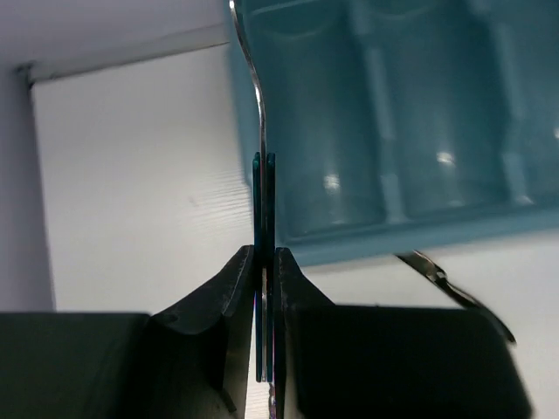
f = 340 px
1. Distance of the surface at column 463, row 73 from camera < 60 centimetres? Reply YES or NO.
YES.
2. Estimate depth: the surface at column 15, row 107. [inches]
17.7 inches.
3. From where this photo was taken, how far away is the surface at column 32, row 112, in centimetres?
45.4 centimetres.
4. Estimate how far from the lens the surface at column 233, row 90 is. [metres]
0.322 metres.
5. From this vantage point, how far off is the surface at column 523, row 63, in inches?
14.6 inches.
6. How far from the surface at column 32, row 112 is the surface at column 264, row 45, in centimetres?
32.8 centimetres.
